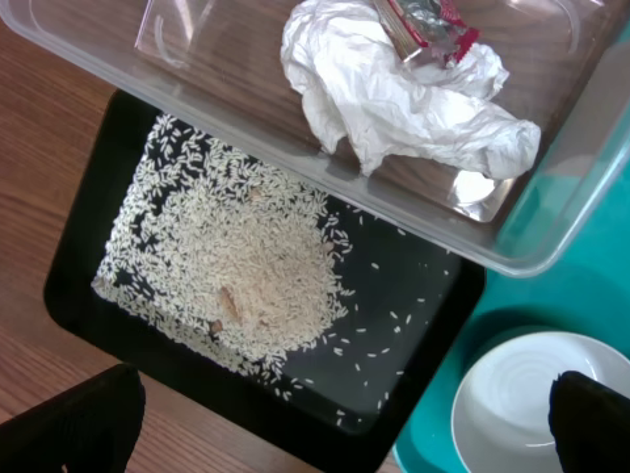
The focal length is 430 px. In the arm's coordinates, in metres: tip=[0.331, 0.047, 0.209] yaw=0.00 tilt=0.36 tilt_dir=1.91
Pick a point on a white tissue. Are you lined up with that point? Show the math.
White tissue: pixel (419, 112)
Spot straight below the gripper: (385, 249)
Error right in the image ~ 0.019 m
Error up in the image ~ 0.086 m
Image right, in the arm's axes = (cos(yaw), sin(yaw)) = (cos(0.00), sin(0.00)) = (1.000, 0.000)
Image up, in the arm's axes = (-sin(yaw), cos(yaw)) = (0.000, 1.000)
Move = error right * image right + error up * image up = 0.019 * (1.000, 0.000) + 0.086 * (0.000, 1.000) = (0.019, 0.086) m
Goal = tip + move = (0.331, 0.047) + (0.019, 0.086) = (0.350, 0.133) m
Distance to move = sqrt(0.019**2 + 0.086**2) = 0.088 m
Lined up (within 0.02 m)? 0.088 >= 0.02, so no
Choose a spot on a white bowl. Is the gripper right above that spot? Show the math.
White bowl: pixel (503, 440)
Spot straight below the gripper: (385, 249)
Error right in the image ~ 0.089 m
Error up in the image ~ -0.139 m
Image right, in the arm's axes = (cos(yaw), sin(yaw)) = (cos(0.00), sin(0.00)) = (1.000, 0.000)
Image up, in the arm's axes = (-sin(yaw), cos(yaw)) = (0.000, 1.000)
Move = error right * image right + error up * image up = 0.089 * (1.000, 0.000) + (-0.139) * (0.000, 1.000) = (0.089, -0.139) m
Goal = tip + move = (0.331, 0.047) + (0.089, -0.139) = (0.420, -0.092) m
Distance to move = sqrt(0.089**2 + (-0.139)**2) = 0.165 m
Lined up (within 0.02 m)? 0.165 >= 0.02, so no
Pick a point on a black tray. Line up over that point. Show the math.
Black tray: pixel (349, 447)
Spot straight below the gripper: (385, 249)
Error right in the image ~ -0.024 m
Error up in the image ~ -0.153 m
Image right, in the arm's axes = (cos(yaw), sin(yaw)) = (cos(0.00), sin(0.00)) = (1.000, 0.000)
Image up, in the arm's axes = (-sin(yaw), cos(yaw)) = (0.000, 1.000)
Move = error right * image right + error up * image up = -0.024 * (1.000, 0.000) + (-0.153) * (0.000, 1.000) = (-0.024, -0.153) m
Goal = tip + move = (0.331, 0.047) + (-0.024, -0.153) = (0.307, -0.106) m
Distance to move = sqrt((-0.024)**2 + (-0.153)**2) = 0.155 m
Lined up already (within 0.02 m)? 0.155 >= 0.02, so no
